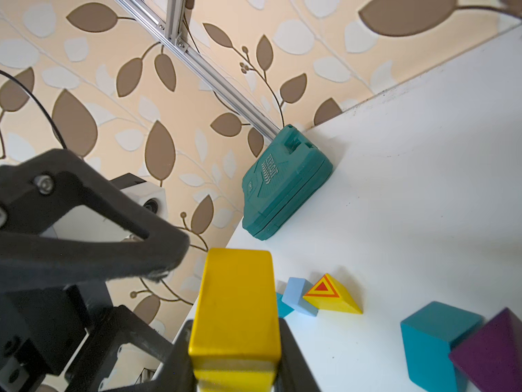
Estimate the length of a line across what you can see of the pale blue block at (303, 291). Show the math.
Real span ≈ 3.5 cm
Opposite edges: (297, 311), (308, 281)
Apparent span = √((308 − 297)² + (311 − 281)²) = 32 px
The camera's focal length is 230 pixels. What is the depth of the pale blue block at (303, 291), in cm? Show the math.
Depth = focal length × real span ÷ apparent span = 230 × 3.5 ÷ 32 = 25.2 cm
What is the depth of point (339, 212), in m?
0.32
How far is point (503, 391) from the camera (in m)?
0.11
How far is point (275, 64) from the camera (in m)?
0.53
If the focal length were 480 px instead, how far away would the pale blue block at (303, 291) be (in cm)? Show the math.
Depth = focal length × real span ÷ apparent span = 480 × 3.5 ÷ 32 = 52.5 cm
